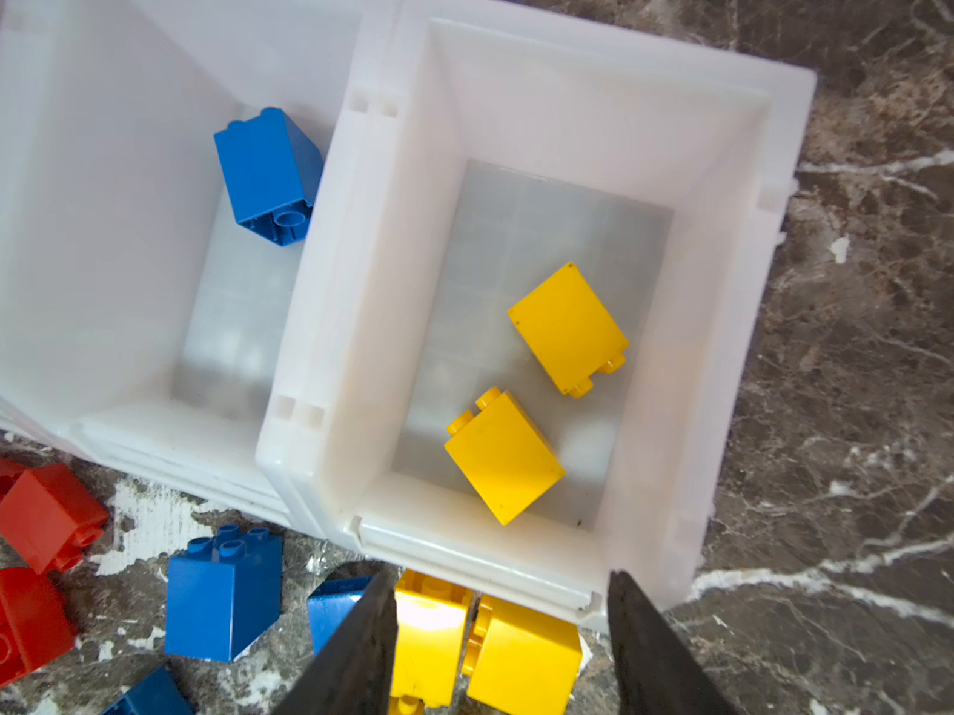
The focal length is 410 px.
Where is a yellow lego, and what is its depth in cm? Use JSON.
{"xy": [500, 450], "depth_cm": 16.1}
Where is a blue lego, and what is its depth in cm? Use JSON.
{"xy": [270, 160], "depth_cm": 17.0}
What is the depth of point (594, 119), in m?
0.140
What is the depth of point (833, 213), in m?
0.185
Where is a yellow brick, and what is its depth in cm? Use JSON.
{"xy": [521, 664], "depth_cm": 16.1}
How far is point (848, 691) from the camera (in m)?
0.181
